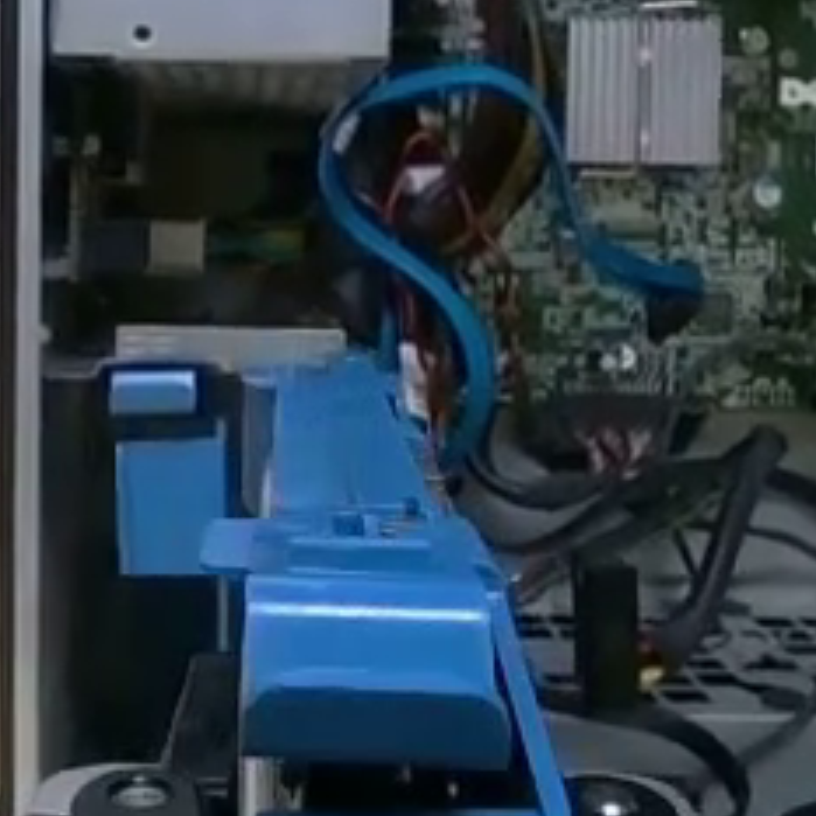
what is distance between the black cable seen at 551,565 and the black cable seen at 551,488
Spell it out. One inch
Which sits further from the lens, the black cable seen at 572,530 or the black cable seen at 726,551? The black cable seen at 572,530
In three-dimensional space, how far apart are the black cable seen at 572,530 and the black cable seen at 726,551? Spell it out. Seven inches
